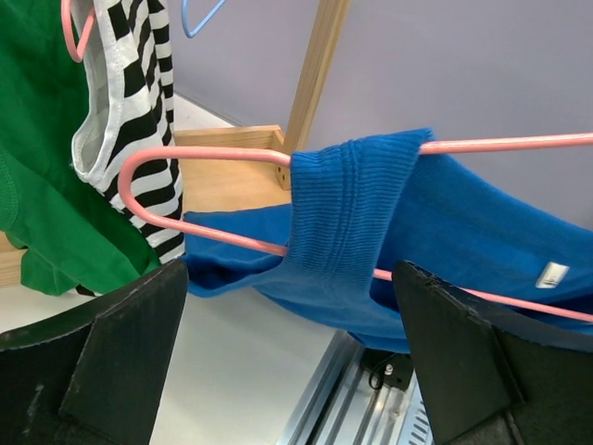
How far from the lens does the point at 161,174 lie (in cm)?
35.0

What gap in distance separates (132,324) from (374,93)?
65.7cm

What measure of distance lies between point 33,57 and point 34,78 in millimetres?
18

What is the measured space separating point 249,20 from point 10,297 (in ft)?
2.065

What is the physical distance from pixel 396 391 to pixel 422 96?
47.7 centimetres

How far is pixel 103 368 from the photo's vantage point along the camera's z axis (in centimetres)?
8.7

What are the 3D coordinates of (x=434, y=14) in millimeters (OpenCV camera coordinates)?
(206, -319, 540)

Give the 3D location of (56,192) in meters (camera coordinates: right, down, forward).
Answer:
(-0.206, -0.029, 0.306)

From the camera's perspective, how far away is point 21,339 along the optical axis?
7.1cm

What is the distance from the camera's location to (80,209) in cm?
33.3

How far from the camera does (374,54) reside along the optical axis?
0.624 meters

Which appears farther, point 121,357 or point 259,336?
point 259,336

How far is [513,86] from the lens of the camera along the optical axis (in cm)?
53.4

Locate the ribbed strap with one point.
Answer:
(347, 213)

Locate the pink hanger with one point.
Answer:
(213, 154)

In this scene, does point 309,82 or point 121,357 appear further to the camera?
point 309,82

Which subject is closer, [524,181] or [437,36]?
[437,36]

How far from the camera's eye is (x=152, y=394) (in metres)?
0.116

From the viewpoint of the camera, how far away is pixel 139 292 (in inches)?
4.24
